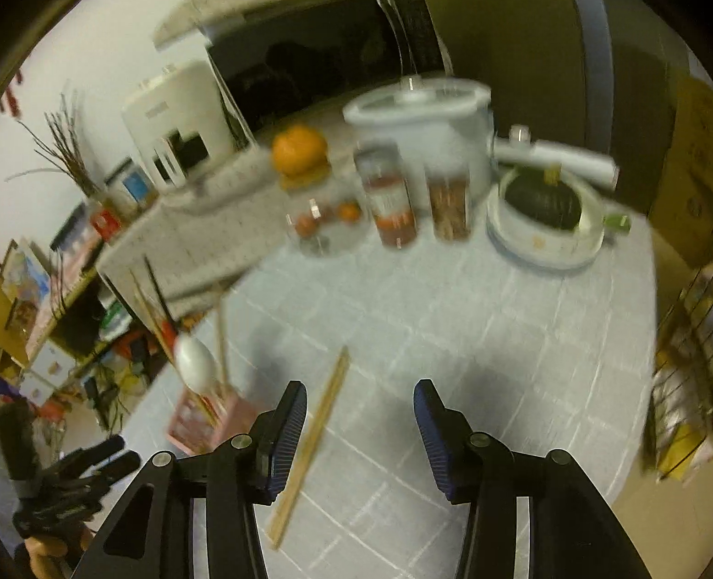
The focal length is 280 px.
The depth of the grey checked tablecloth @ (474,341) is 28.4 centimetres.
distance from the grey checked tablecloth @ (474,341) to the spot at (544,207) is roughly 17.3 centimetres
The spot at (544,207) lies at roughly 25.7 centimetres from the camera.
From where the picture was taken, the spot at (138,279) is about 60.8 centimetres away.
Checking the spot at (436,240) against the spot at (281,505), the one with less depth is the spot at (281,505).
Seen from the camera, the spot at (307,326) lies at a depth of 36.7 centimetres.
